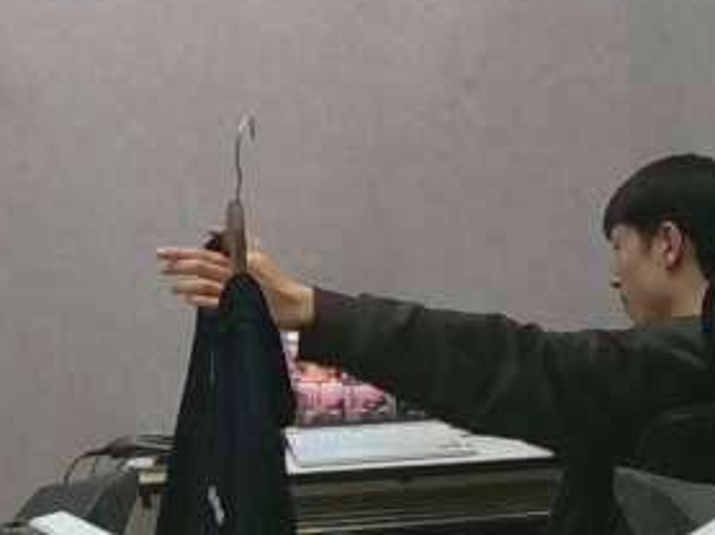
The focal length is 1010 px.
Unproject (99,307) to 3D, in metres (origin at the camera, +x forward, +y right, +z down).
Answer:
(2.314, -0.598, 0.091)

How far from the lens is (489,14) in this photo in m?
2.458

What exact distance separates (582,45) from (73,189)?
1.279 metres

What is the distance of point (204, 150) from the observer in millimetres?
2355

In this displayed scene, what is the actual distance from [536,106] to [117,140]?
3.317ft

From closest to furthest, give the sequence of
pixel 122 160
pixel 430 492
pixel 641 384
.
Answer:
pixel 641 384, pixel 430 492, pixel 122 160

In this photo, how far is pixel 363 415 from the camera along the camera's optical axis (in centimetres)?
216.2

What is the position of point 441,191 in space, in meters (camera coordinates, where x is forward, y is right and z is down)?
(2.433, 0.200, -0.185)

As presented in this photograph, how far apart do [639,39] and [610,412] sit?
1.465 m

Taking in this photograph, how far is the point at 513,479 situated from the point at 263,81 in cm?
108.9

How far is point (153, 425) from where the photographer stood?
91.49 inches

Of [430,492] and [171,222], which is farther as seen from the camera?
[171,222]

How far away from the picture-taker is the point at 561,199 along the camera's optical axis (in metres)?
2.475

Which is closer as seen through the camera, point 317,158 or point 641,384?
point 641,384

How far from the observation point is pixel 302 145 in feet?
7.833

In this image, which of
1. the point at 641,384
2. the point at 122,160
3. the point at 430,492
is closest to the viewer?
the point at 641,384

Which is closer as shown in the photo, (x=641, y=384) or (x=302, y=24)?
(x=641, y=384)

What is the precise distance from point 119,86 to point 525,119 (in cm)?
97.7

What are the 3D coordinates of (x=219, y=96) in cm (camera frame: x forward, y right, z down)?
(236.2, -32.5, -40.5)

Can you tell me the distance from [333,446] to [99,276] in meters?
0.718

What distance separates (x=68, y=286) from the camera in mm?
2305

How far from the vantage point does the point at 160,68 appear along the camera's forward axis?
2.344 metres

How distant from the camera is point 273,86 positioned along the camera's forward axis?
238.1 cm
